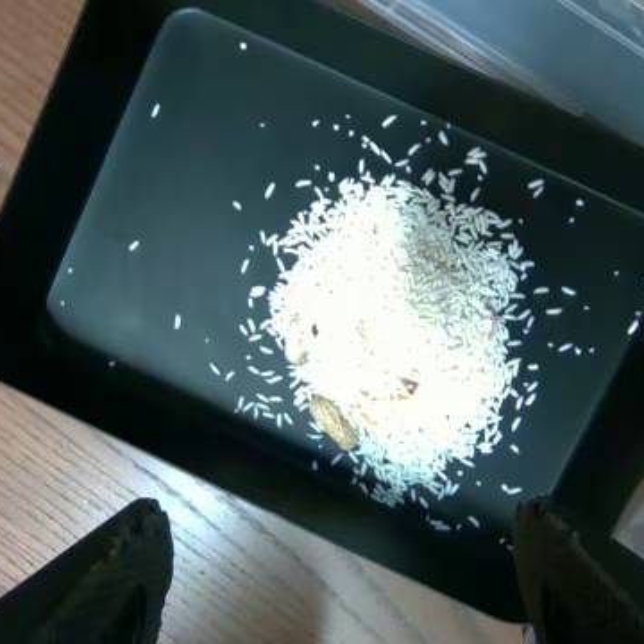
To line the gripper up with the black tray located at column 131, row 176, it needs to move 0.093 metres left.
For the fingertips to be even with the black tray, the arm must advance 0.195 metres.
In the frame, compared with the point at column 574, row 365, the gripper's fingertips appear lower.
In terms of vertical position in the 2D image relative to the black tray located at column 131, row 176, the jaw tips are further down.
